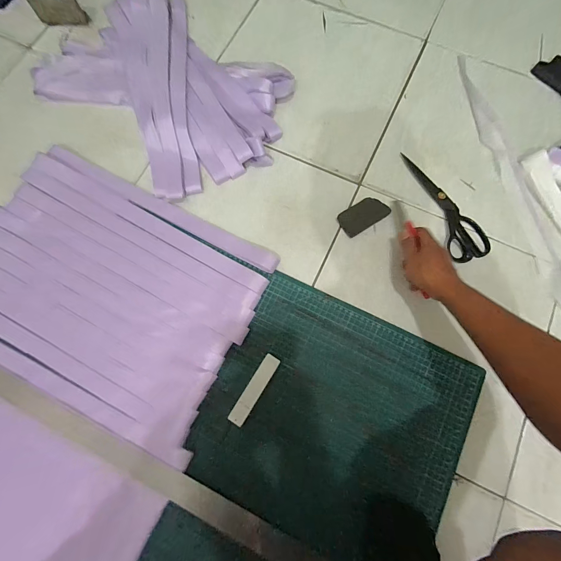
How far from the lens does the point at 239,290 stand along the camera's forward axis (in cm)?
52.6

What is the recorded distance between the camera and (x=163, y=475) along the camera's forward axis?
1.548ft

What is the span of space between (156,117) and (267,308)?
43.1 centimetres

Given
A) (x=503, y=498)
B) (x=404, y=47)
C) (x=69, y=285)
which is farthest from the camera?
(x=404, y=47)

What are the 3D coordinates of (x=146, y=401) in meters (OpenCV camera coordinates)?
(-0.215, 0.193, 0.497)

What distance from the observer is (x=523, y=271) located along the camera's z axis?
0.516m

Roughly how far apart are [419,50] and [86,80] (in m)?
0.710

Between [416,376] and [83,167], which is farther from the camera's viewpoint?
[83,167]

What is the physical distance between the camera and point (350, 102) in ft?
1.967

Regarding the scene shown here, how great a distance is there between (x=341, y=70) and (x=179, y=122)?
361 mm

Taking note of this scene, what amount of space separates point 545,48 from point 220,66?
27.16 inches

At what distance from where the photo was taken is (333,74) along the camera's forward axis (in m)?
0.619

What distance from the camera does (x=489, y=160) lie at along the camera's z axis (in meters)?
0.553

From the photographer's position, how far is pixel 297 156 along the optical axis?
582 millimetres

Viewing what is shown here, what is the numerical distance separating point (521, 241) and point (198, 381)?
0.633 metres

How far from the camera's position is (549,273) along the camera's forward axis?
0.513 meters

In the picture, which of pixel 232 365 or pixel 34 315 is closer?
pixel 232 365

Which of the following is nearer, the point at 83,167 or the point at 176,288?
the point at 176,288

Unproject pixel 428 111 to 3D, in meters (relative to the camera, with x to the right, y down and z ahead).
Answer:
(0.307, -0.349, 0.590)

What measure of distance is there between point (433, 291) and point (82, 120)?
73.1cm

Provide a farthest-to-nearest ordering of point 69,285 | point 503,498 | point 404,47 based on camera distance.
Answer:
point 404,47, point 69,285, point 503,498

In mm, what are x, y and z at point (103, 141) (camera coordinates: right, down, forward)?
(-350, -279, 600)

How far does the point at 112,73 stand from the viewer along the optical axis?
2.005 feet
